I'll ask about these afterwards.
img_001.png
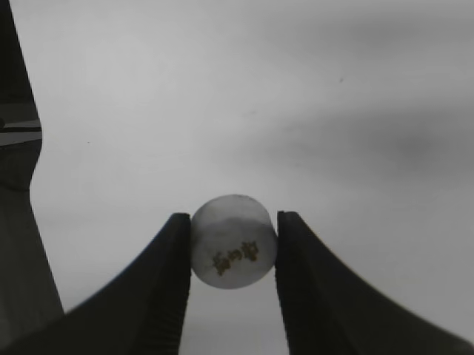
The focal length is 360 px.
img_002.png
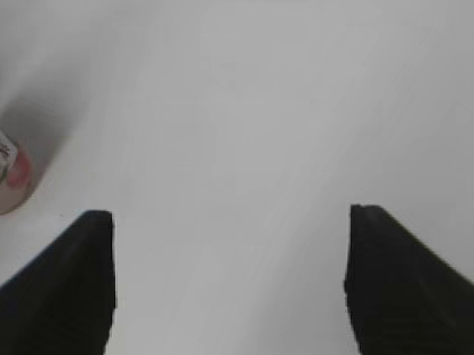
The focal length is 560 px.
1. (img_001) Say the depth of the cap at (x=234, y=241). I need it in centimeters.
11.1
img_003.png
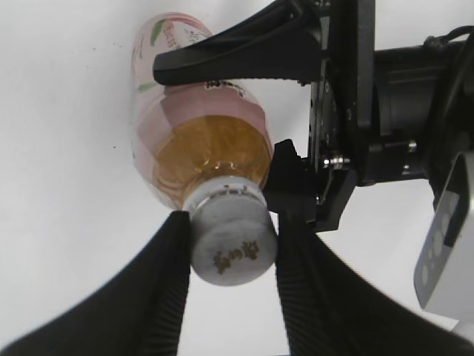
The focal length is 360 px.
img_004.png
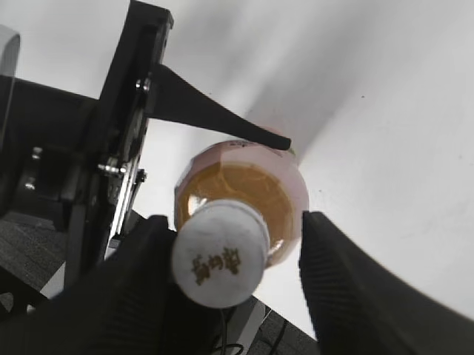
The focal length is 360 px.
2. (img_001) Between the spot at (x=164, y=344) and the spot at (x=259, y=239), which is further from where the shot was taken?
spot at (x=259, y=239)
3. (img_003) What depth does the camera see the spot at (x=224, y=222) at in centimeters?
11.2
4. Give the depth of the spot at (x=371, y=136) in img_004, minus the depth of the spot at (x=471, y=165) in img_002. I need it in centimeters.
-14.2
